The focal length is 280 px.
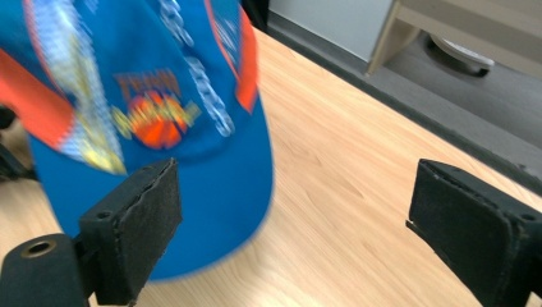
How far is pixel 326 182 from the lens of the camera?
0.383 m

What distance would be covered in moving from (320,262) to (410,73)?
63.62 inches

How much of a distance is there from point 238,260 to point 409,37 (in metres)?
1.880

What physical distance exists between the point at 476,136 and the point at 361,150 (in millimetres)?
1252

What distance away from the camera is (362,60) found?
1.531 m

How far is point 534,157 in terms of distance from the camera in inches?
50.23

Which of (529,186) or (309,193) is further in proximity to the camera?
(529,186)

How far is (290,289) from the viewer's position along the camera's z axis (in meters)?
0.296

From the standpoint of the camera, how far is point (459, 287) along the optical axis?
0.313m

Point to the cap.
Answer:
[146,109]

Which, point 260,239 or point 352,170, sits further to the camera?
point 352,170

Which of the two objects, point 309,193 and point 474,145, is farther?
point 474,145

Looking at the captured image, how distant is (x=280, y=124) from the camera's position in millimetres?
444

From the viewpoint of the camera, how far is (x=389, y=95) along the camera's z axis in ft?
4.835

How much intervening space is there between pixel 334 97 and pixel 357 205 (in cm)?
21.3

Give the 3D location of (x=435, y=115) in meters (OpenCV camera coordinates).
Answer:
(0.835, -0.190, 1.402)

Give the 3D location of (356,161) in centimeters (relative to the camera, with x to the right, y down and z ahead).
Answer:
(12.6, 1.3, 41.0)

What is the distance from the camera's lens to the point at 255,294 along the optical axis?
11.40 inches
